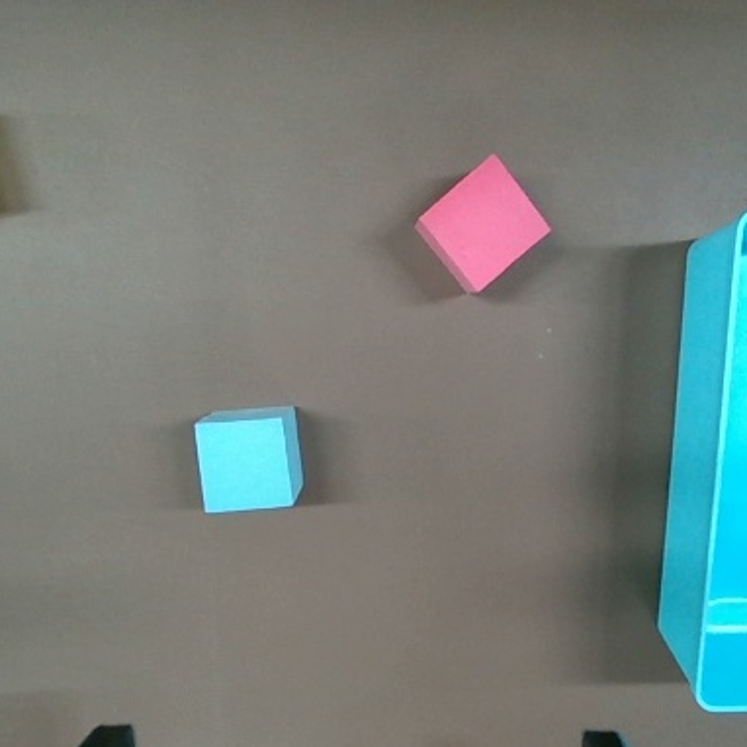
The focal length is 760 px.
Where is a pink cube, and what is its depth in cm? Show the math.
Pixel: (485, 223)
Opposite edges: (442, 259), (522, 191)
Apparent size = sqrt((522 - 442)^2 + (259 - 191)^2) = 105 px
Physical size: about 6.4 cm
Depth = focal length * physical size / apparent size = 760 * 6.4 / 105 = 46.3 cm
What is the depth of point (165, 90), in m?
0.499
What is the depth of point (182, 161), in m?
0.509
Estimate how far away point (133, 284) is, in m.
0.525
